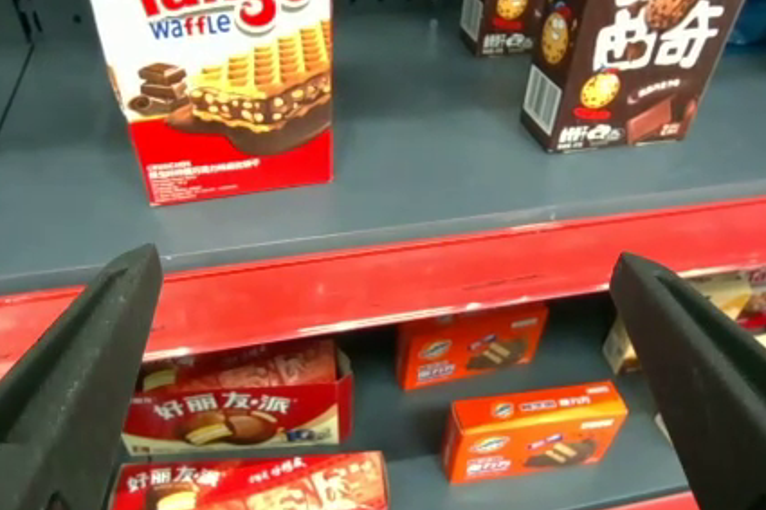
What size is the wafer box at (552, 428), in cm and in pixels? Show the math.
Real size ≈ 17.8 cm
Endpoints: (444, 444), (624, 418)
Apparent size = √((624 − 444)² + (444 − 418)²) = 182 px
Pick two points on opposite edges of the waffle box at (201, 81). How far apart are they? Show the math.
Real size ≈ 10.4 cm
Endpoints: (111, 82), (330, 80)
Apparent size = √((330 − 111)² + (82 − 80)²) = 219 px
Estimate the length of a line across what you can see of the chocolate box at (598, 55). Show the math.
Real size ≈ 9.7 cm
Endpoints: (532, 55), (720, 55)
Apparent size = 720 − 532 = 188 px
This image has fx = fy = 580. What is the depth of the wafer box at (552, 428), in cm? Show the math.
Distance = focal length × real size / apparent size = 580 × 17.8 / 182 = 56.7 cm
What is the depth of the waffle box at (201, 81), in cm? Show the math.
Distance = focal length × real size / apparent size = 580 × 10.4 / 219 = 27.5 cm
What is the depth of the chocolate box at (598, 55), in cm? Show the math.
Distance = focal length × real size / apparent size = 580 × 9.7 / 188 = 29.9 cm
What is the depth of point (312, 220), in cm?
29.5
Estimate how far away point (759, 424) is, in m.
0.078
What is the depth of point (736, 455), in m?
0.082
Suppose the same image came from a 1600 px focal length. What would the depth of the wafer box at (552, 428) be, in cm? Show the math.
Distance = focal length × real size / apparent size = 1600 × 17.8 / 182 = 156.5 cm
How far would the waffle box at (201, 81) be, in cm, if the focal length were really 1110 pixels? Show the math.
Distance = focal length × real size / apparent size = 1110 × 10.4 / 219 = 52.7 cm
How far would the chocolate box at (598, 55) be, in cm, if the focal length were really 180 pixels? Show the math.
Distance = focal length × real size / apparent size = 180 × 9.7 / 188 = 9.3 cm
